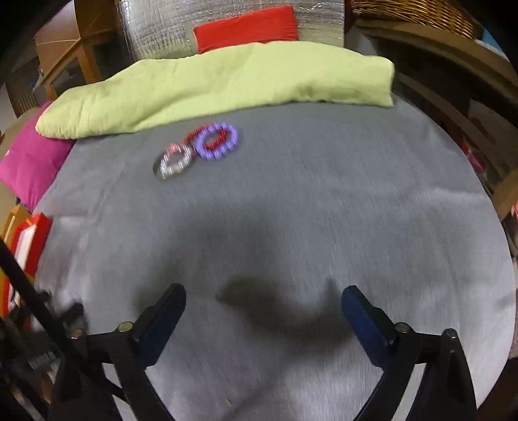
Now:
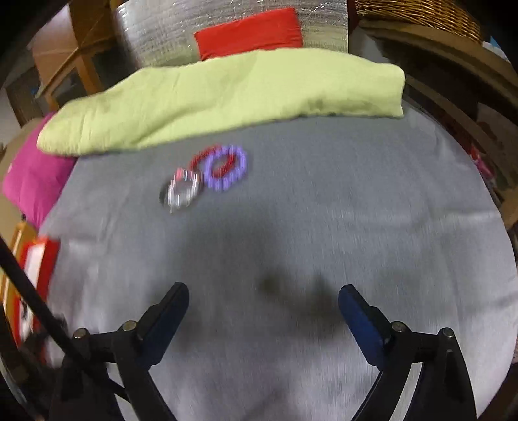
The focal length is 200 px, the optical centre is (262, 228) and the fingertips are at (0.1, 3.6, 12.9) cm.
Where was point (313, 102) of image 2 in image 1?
[304, 89]
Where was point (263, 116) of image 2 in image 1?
[255, 101]
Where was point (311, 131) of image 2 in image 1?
[302, 115]
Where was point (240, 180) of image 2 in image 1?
[231, 151]
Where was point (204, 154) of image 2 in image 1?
[197, 131]
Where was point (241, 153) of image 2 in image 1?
[232, 129]
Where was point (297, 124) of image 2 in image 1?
[288, 108]
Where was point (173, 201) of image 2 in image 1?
[165, 170]
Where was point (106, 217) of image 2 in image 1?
[99, 192]
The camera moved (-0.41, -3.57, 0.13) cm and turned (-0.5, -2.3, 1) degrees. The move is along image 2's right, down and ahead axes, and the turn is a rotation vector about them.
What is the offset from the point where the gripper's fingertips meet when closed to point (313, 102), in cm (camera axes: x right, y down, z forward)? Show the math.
Match in image 1: (304, 89)
Lens distortion: too large to triangulate
Estimated depth ≈ 24.2 cm
Right of the camera ≈ 7.5 cm
Down from the camera ≈ -18.4 cm
From the fingertips = (right, down, depth) − fingertips = (7.5, -18.4, 24.2) − (0.1, 3.6, 12.9) = (7.4, -22.0, 11.3) cm
Would closing now pinch that exact spot? no
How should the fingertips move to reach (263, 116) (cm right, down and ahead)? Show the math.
Match in image 1: (255, 101)
Lens distortion: too large to triangulate
Estimated depth ≈ 26.6 cm
Right of the camera ≈ 0.1 cm
Down from the camera ≈ -16.9 cm
From the fingertips = (right, down, depth) − fingertips = (0.1, -16.9, 26.6) − (0.1, 3.6, 12.9) = (0.0, -20.5, 13.7) cm
Would closing now pinch that exact spot? no
